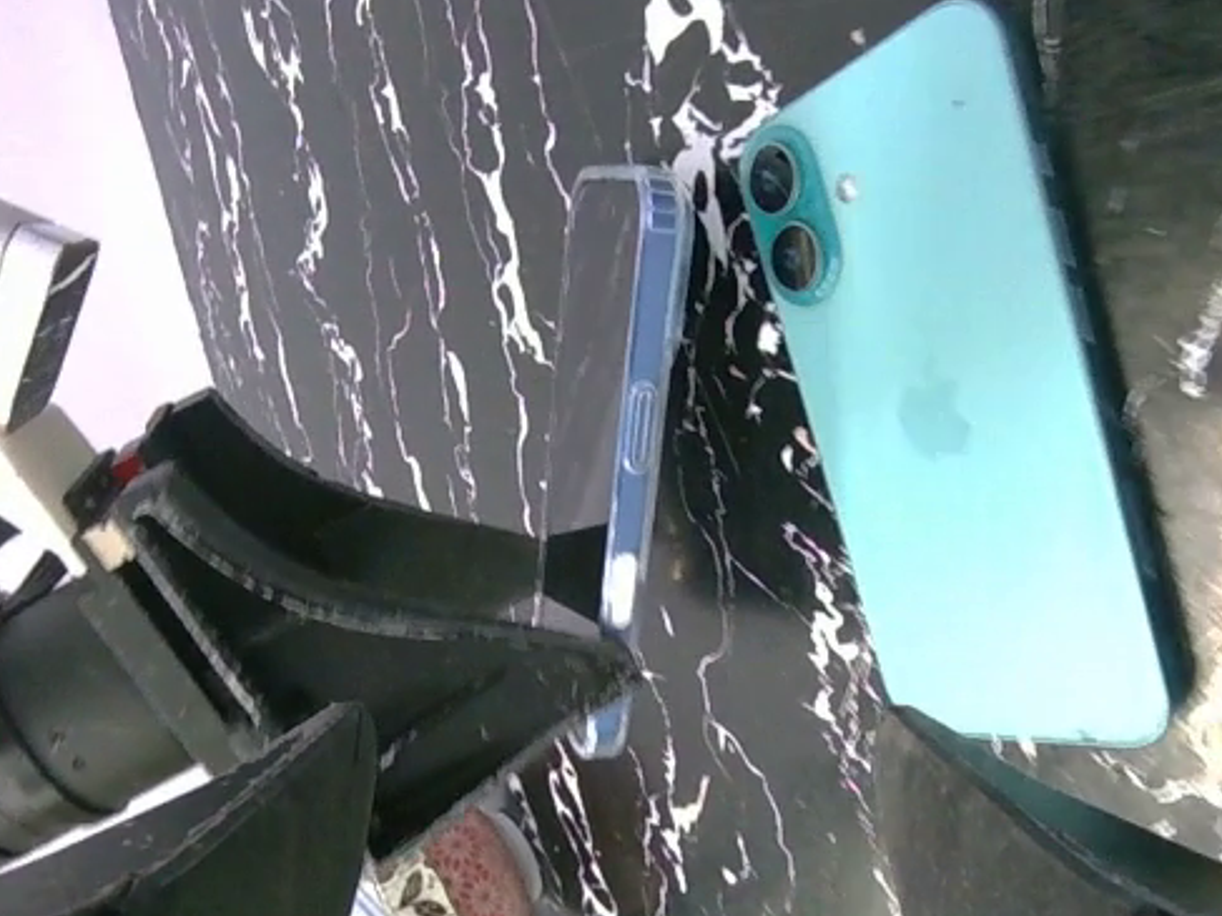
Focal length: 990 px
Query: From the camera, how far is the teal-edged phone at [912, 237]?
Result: The teal-edged phone at [912, 237] sits about 19.8 cm away.
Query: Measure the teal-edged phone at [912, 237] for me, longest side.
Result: Best guess, 14.6 cm.
